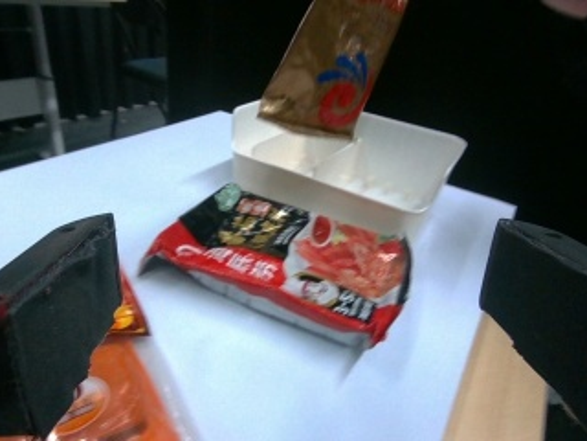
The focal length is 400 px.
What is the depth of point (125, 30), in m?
2.322
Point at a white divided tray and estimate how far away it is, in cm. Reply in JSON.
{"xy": [367, 179], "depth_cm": 50.9}
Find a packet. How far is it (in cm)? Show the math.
Pixel: (305, 267)
Edge pixels: (168, 226), (404, 300)
Span in pixels = sqrt((404 - 168)^2 + (300 - 226)^2) = 247 px
True span ≈ 19.8 cm
Depth = focal length * true span / span in pixels = 400 * 19.8 / 247 = 32.1 cm
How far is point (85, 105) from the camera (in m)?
2.398
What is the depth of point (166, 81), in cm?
164.0
